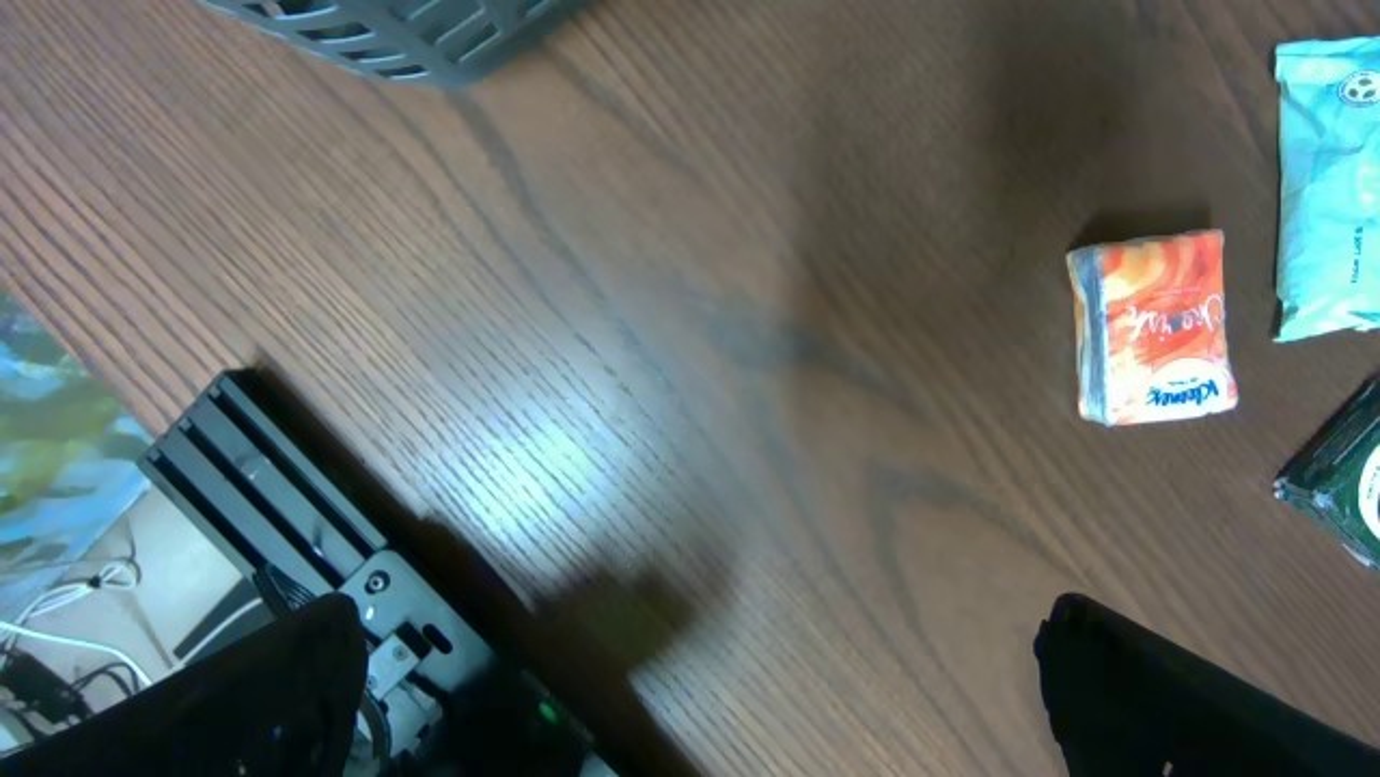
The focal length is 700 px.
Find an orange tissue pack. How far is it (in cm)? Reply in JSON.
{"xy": [1154, 324], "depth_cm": 27.0}
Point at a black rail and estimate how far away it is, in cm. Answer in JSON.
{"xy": [283, 508], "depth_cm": 30.9}
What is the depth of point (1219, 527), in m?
0.307
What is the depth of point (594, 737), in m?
0.326
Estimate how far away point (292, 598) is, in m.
0.298
